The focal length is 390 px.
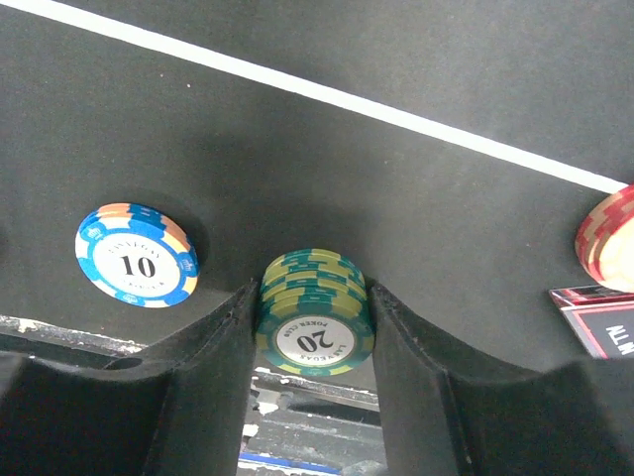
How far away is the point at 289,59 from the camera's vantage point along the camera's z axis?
0.328ft

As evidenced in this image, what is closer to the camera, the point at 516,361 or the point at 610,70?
the point at 610,70

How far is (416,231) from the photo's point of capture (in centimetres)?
13.2

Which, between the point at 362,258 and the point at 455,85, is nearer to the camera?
the point at 455,85

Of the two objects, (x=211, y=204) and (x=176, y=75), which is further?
(x=211, y=204)

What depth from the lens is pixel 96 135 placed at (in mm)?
114

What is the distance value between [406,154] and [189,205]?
0.235 ft

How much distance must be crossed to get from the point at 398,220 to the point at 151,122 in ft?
0.269

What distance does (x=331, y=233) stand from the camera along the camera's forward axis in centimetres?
13.4

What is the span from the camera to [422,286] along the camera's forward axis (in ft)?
0.485

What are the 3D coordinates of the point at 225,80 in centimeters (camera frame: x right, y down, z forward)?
(-2.5, -4.3, 10.3)

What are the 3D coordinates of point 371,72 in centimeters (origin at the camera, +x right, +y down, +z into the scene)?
(1.4, -4.4, 10.1)

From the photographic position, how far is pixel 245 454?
24.9cm

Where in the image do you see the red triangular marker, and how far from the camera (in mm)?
[599, 317], 145 mm

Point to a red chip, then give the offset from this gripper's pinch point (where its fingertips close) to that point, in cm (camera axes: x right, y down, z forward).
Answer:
(609, 238), offset (9.0, -2.1, -3.3)

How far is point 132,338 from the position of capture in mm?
174

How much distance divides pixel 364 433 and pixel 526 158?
0.613ft

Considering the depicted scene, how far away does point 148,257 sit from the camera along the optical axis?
0.414ft

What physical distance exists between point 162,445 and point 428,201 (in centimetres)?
9.9
